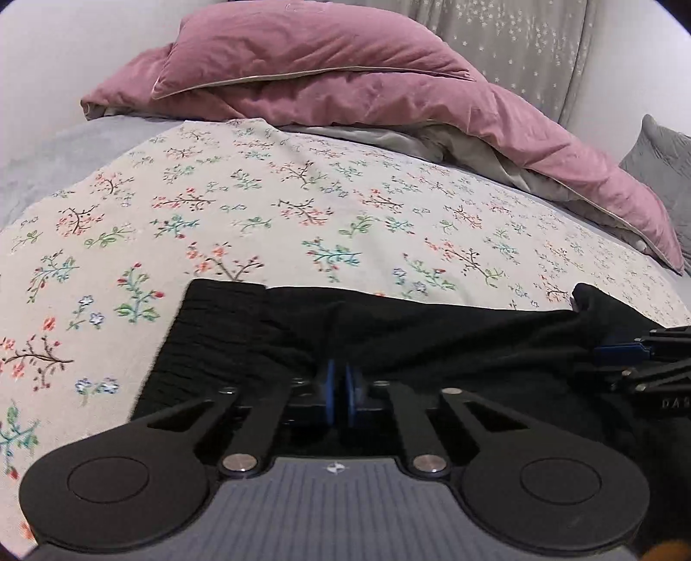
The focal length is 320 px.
extra depth of the spot at pixel (115, 165) over the spot at pixel (127, 392) ... 0.18 m
the spot at pixel (366, 165) depth value ... 0.42 m
camera range to the spot at pixel (591, 158) ... 0.57 m
the spot at pixel (443, 298) farther than the spot at pixel (371, 477) by ... 0.16 m
depth of the spot at pixel (245, 337) ... 0.16 m
point-to-point distance the spot at pixel (371, 477)–the spot at pixel (366, 165) ... 0.43 m
